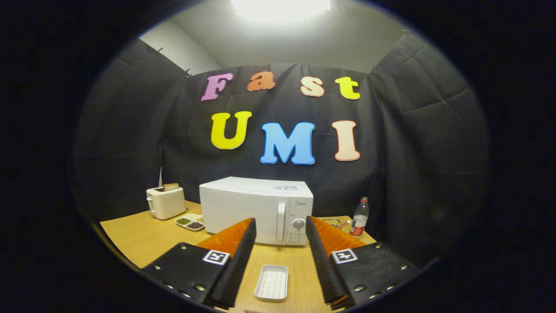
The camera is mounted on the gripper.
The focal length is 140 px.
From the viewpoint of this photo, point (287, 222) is 0.413 m away.
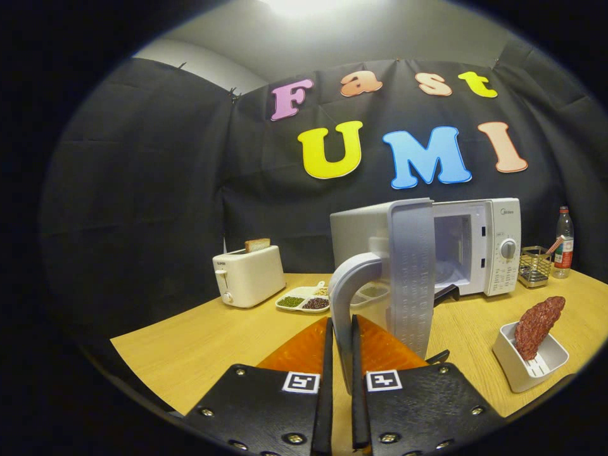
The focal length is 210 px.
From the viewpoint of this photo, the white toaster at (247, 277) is 0.522 m away.
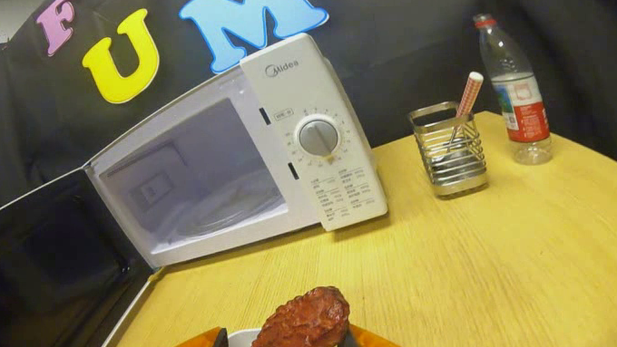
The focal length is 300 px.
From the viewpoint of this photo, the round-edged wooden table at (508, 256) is 0.188 m away.
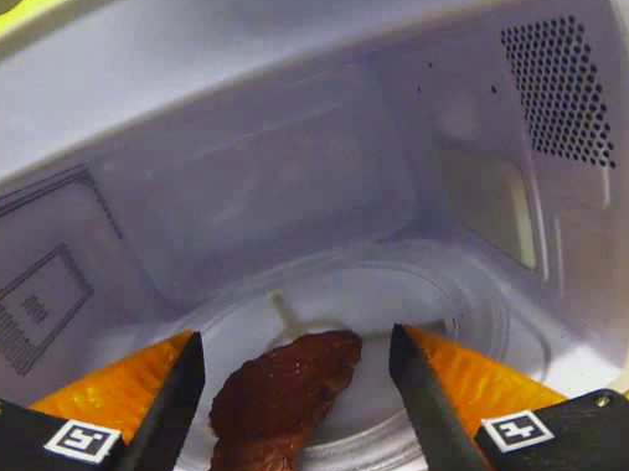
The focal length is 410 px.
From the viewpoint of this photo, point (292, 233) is 0.333 m away.
